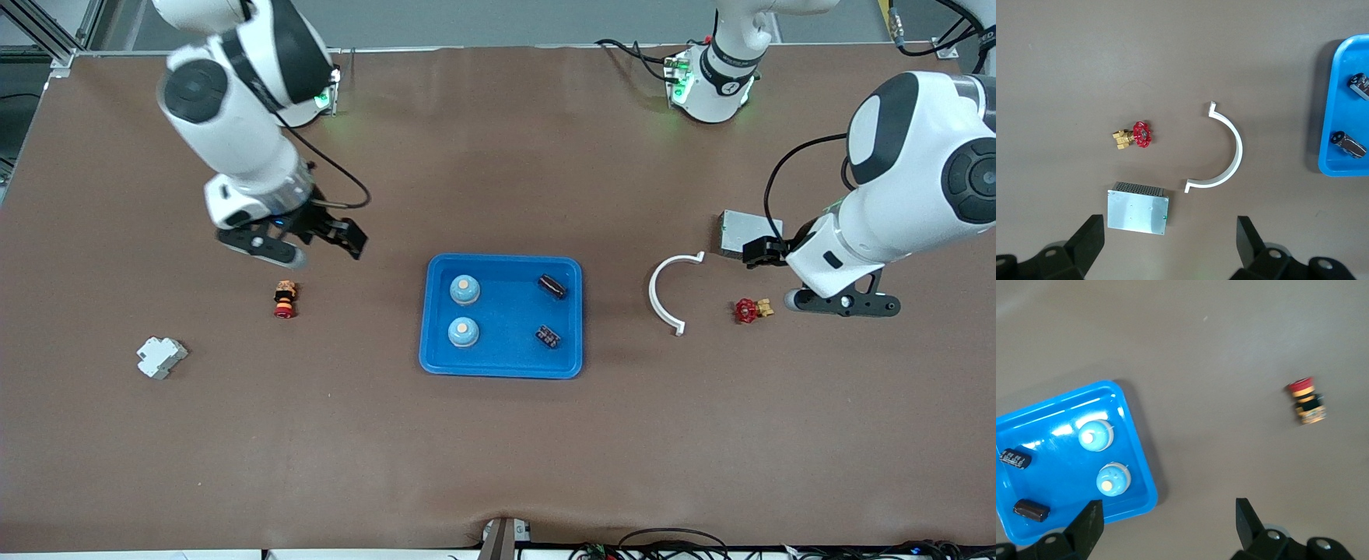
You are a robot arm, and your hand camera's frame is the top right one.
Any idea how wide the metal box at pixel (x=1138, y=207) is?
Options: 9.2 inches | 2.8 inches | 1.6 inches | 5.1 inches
5.1 inches
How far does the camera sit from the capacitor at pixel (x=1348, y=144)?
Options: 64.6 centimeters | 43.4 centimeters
43.4 centimeters
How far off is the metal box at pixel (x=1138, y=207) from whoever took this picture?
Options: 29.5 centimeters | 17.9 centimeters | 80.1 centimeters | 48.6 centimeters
48.6 centimeters
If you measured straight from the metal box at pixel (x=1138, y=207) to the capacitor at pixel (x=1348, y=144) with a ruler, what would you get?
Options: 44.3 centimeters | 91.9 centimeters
44.3 centimeters
